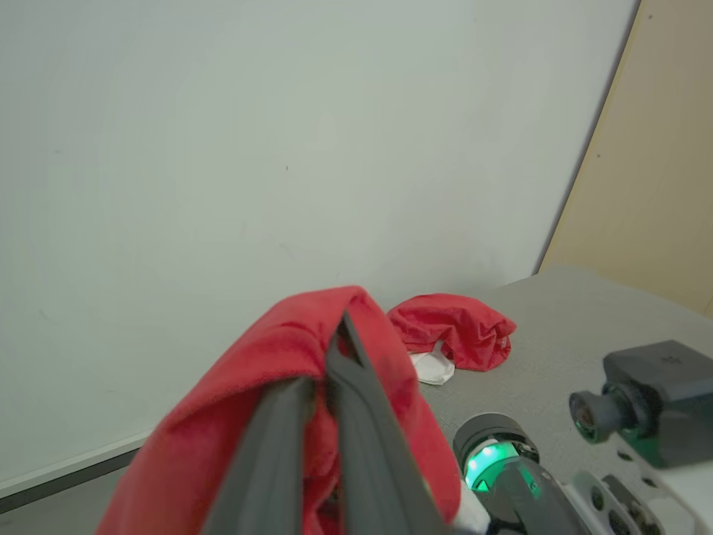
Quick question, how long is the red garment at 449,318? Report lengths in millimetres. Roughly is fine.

around 204 mm

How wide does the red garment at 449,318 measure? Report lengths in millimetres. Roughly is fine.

around 97 mm

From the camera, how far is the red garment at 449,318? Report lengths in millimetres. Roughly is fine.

around 581 mm

